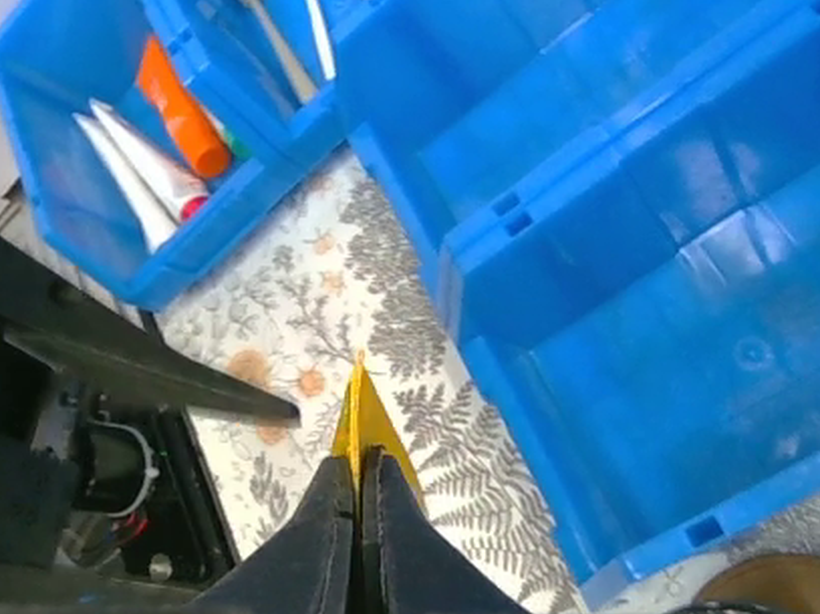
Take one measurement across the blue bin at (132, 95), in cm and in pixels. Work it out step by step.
Real size ≈ 22.6 cm
Edge pixels: (4, 117), (316, 64)
Apparent size = √((316 − 4)² + (117 − 64)²) = 316 px
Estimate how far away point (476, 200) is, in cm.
46.9
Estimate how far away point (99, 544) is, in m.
0.550
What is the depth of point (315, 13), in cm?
55.6
